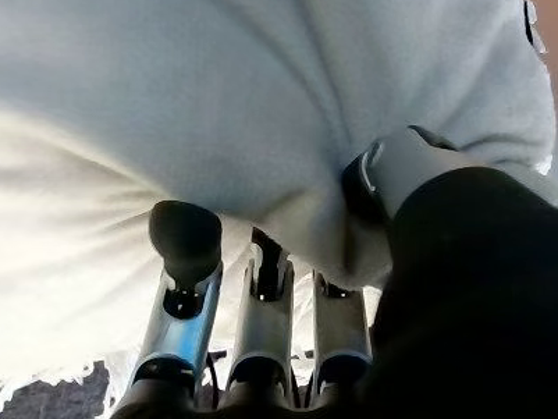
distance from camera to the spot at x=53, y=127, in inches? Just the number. 3.4
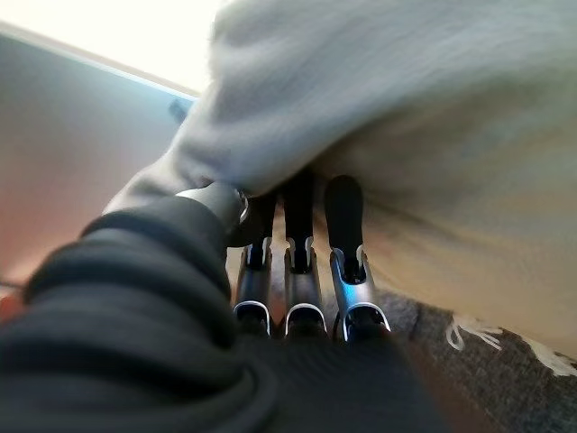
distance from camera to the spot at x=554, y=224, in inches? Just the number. 3.6
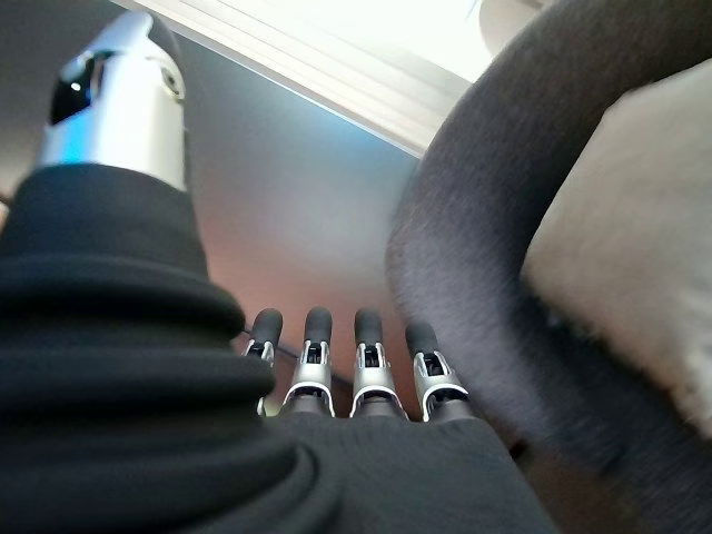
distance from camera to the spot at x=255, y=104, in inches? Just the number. 41.6
